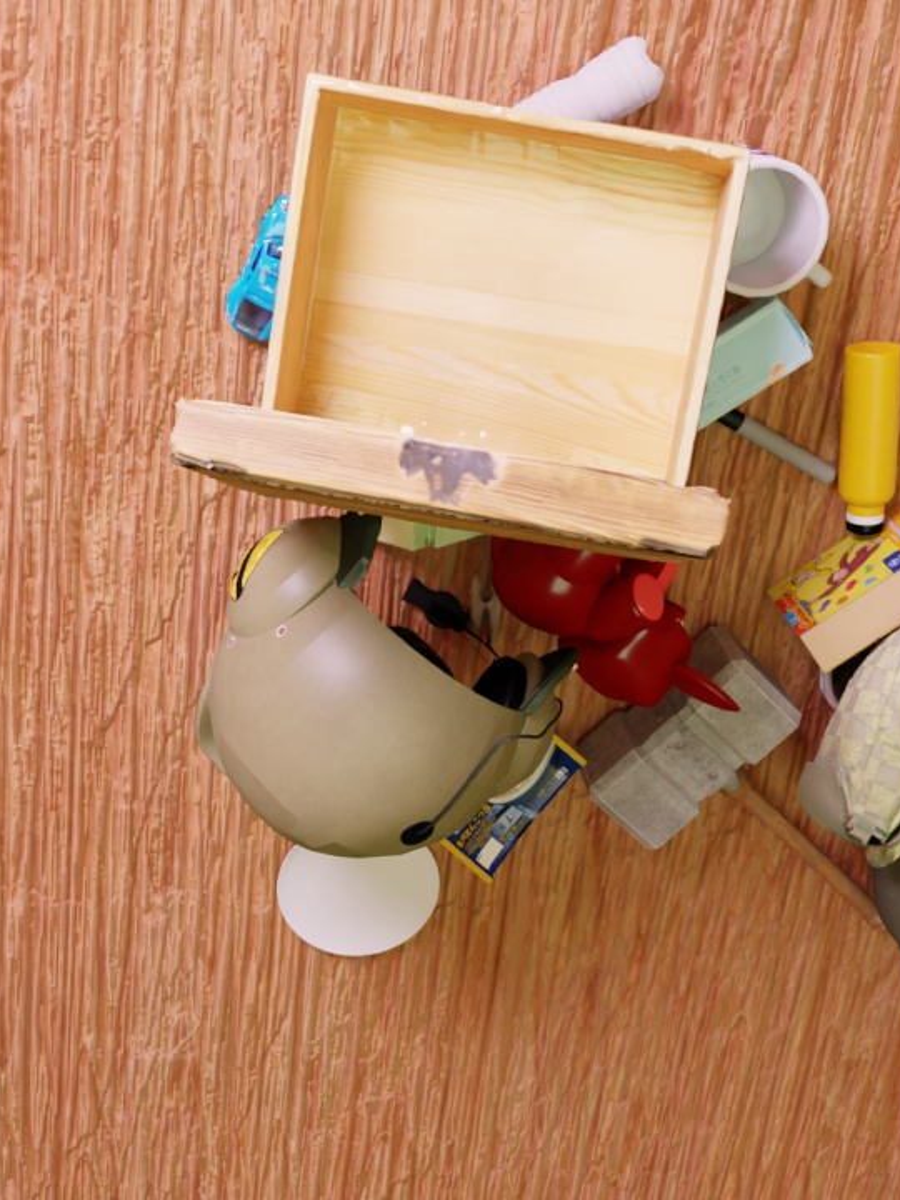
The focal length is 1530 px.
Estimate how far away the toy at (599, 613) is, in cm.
113.2
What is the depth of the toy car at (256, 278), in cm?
106.6
